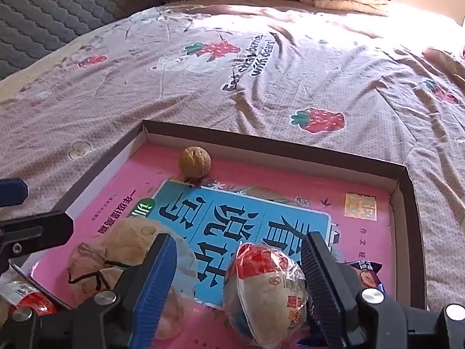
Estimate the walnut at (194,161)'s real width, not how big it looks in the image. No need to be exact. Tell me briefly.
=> About 3cm.
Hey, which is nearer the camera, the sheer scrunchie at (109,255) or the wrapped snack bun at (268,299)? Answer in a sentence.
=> It looks like the wrapped snack bun is nearer.
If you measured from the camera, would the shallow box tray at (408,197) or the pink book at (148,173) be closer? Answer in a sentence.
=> The shallow box tray is closer to the camera.
